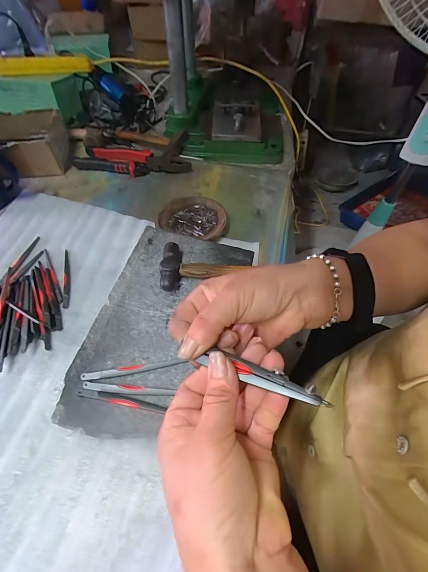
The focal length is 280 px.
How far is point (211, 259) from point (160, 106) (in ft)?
2.04

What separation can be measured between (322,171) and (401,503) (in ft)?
4.83

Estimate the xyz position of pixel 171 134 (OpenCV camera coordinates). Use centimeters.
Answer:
(-9.5, -34.0, 63.7)

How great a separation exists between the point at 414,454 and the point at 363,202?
4.250ft

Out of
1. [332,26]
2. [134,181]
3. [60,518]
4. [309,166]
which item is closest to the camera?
[60,518]

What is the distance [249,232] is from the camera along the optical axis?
0.47 m

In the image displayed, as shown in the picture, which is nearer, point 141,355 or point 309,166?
point 141,355

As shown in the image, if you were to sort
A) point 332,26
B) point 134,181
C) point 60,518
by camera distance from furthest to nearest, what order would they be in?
point 332,26 → point 134,181 → point 60,518

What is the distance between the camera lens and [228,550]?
0.13 m

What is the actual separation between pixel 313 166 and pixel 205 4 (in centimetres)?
82.6

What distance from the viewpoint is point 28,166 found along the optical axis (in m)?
0.53

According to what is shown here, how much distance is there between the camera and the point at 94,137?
575mm

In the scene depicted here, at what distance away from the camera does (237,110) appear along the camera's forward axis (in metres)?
0.60

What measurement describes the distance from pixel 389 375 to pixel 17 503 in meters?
0.35

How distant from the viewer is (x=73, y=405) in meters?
0.26

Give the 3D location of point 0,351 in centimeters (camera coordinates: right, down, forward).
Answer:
(-25.4, 7.7, 33.7)

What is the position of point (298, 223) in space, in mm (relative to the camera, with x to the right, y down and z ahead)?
(374, -275, 1255)

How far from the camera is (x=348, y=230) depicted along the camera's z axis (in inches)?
49.19

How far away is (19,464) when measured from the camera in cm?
27.6

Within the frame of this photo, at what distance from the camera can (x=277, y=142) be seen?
0.59 metres

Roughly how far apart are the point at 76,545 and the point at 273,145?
0.66m

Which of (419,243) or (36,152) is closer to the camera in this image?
(419,243)

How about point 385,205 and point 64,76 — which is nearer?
point 64,76
